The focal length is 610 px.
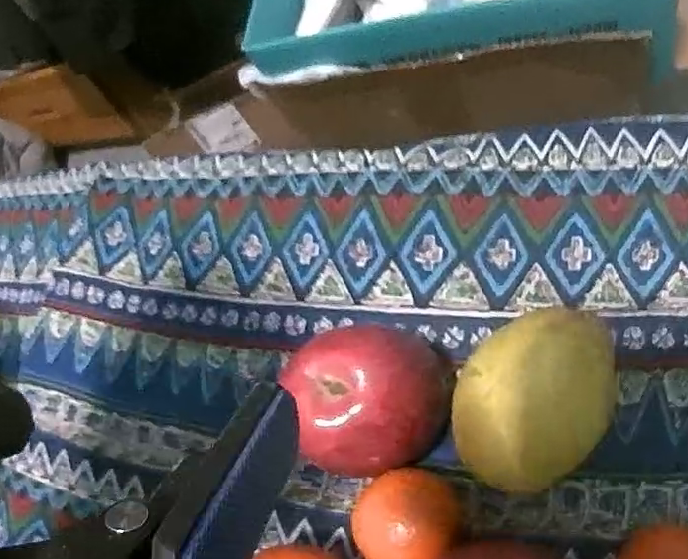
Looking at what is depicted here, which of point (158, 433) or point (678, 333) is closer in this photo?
point (678, 333)

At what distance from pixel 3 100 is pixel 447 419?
1.084 m

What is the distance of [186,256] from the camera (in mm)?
370

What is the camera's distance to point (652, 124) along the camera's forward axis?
0.273 m

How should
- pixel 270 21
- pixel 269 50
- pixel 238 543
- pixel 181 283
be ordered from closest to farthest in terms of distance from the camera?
pixel 238 543 → pixel 181 283 → pixel 269 50 → pixel 270 21

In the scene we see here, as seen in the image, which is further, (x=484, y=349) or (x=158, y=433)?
(x=158, y=433)

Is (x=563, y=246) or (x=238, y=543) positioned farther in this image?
(x=563, y=246)

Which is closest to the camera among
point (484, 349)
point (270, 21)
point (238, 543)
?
point (238, 543)

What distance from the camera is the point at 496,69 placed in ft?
1.491

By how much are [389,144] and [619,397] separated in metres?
0.369

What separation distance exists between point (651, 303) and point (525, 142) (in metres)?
0.103

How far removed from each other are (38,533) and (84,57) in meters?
0.514

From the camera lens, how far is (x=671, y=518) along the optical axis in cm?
22.0

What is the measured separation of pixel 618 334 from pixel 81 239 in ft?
1.094

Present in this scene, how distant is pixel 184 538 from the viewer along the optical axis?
79mm

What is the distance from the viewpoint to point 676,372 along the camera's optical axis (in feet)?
0.800

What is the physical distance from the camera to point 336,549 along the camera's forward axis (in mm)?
275

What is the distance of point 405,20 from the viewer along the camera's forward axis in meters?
0.423

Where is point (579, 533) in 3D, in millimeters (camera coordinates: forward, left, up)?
(236, -96, -113)

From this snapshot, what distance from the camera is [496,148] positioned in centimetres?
30.0

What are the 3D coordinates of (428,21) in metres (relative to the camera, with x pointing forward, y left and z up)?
(0.420, -0.056, 0.189)

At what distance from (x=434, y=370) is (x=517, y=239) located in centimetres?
8.2

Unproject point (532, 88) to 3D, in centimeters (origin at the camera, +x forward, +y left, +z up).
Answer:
(47.1, -15.2, 15.8)
